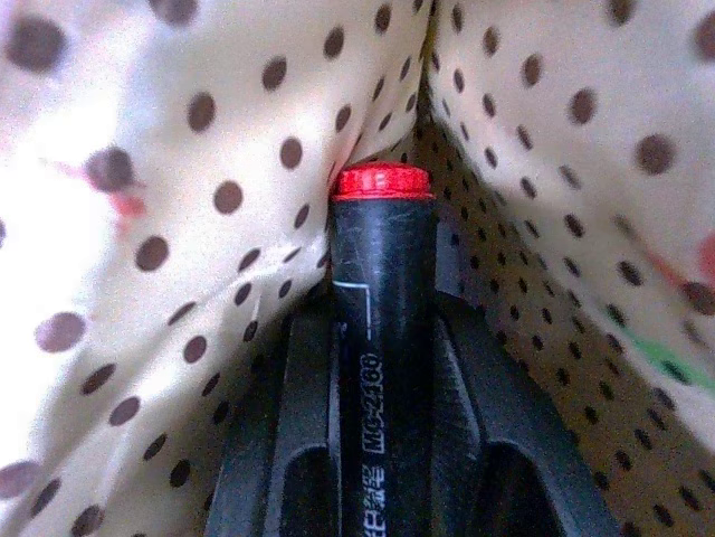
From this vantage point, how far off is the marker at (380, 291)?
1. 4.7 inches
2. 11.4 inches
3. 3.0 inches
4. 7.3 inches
3.
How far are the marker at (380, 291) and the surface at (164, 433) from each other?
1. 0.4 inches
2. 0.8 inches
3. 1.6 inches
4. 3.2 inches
3.
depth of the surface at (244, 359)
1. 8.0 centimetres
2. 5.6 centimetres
1.
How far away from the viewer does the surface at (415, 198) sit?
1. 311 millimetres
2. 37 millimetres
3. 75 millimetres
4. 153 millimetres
3.
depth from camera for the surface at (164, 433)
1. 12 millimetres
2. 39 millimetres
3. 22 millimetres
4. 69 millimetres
4.
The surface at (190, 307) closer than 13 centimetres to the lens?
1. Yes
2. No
1.
